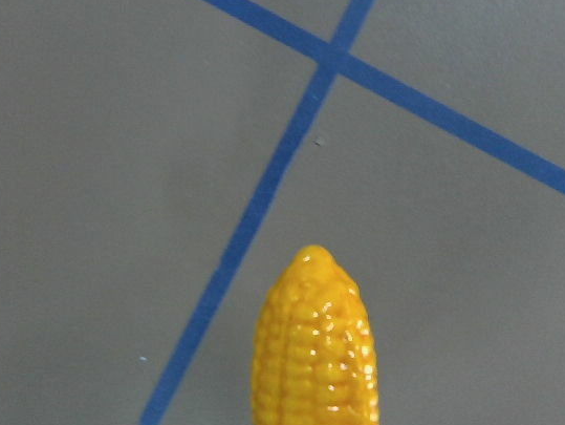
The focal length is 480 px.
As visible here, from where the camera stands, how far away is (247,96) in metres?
0.231

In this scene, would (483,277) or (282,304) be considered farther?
(483,277)

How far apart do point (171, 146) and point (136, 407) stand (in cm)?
13.3

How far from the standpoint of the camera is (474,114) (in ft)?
0.756

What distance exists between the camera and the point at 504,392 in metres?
0.241

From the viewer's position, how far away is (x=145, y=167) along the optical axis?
0.770ft

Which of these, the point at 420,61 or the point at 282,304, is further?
the point at 420,61

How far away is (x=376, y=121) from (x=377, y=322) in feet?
0.321

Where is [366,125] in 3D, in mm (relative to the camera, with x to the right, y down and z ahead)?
(40, -42, 231)

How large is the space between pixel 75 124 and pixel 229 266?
0.335 ft

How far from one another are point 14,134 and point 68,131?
28 millimetres

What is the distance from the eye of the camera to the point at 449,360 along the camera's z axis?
9.46 inches

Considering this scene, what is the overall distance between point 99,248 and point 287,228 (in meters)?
0.094

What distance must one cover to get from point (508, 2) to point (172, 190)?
18.2 cm

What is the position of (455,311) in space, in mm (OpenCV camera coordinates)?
(84, 48, 238)

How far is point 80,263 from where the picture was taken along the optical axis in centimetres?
23.9

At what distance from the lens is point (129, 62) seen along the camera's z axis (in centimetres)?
23.1

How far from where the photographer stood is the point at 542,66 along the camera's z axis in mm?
228

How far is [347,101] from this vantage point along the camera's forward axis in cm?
23.0

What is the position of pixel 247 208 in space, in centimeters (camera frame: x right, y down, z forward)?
(-1.7, -0.2, 23.5)
